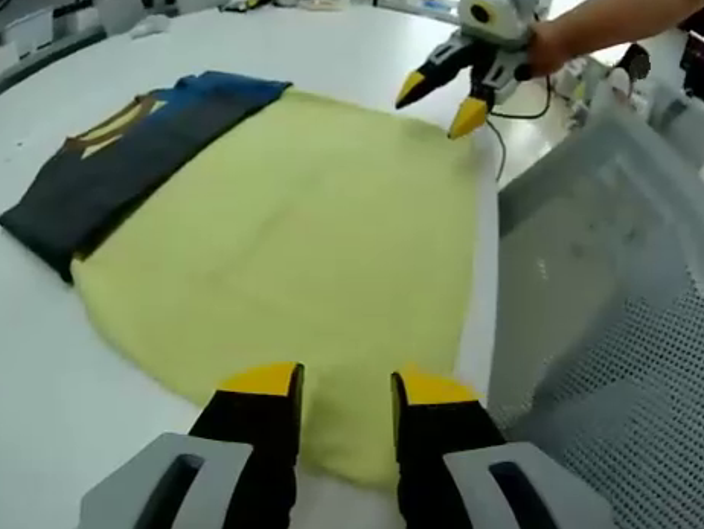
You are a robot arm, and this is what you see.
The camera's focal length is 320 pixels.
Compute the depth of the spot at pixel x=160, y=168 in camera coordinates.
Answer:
approximately 0.237 meters
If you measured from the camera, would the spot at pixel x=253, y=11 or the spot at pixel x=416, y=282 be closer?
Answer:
the spot at pixel x=416, y=282
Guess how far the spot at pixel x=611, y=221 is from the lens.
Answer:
approximately 0.170 meters
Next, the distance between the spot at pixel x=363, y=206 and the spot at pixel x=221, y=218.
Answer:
approximately 0.107 meters
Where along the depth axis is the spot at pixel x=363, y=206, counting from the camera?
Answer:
approximately 0.246 meters
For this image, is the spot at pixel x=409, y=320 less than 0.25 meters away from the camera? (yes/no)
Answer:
yes
